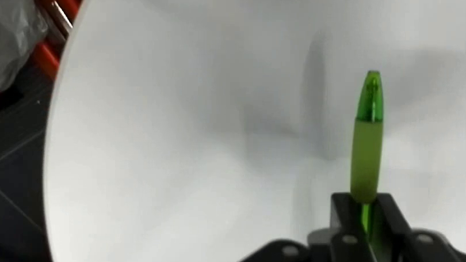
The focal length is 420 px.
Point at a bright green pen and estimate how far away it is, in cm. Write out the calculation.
Position in the image: (369, 120)
Edge pixels: (352, 149), (381, 151)
Size in pixels = √((381 − 352)² + (151 − 149)²) = 29 px
Actual size ≈ 1.1 cm
Depth = focal length × actual size / size in pixels = 420 × 1.1 / 29 = 15.9 cm
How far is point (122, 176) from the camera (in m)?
0.23
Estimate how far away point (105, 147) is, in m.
0.22
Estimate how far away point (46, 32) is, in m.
0.90
